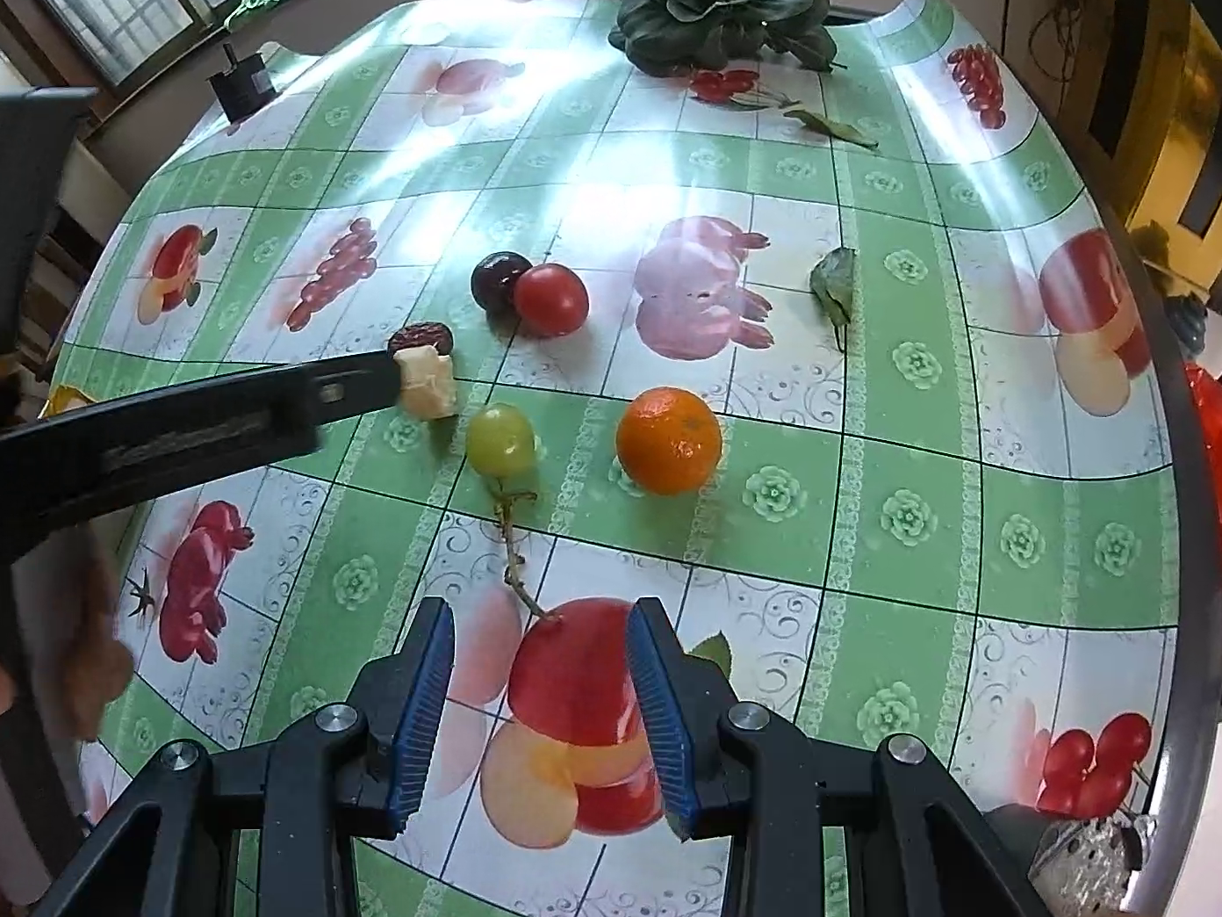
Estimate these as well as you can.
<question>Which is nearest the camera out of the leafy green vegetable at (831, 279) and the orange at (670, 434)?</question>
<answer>orange</answer>
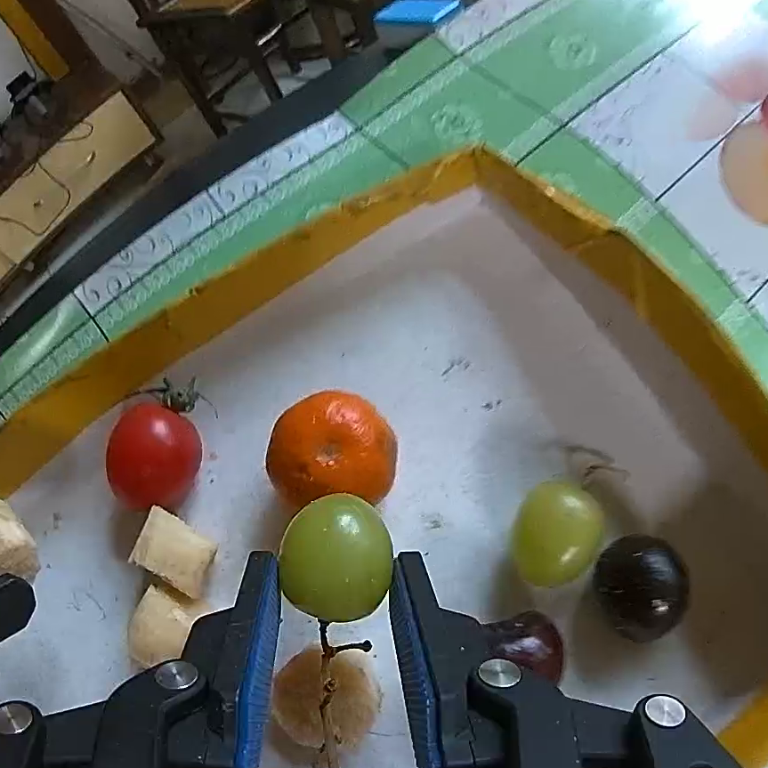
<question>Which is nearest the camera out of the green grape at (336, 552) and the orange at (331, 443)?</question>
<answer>green grape</answer>
